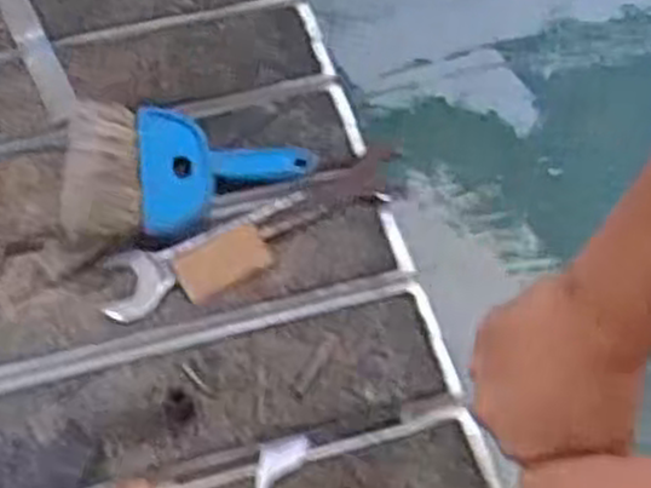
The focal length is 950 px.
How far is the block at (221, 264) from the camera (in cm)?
69.1
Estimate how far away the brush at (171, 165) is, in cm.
71.5
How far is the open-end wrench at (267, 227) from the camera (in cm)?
71.0
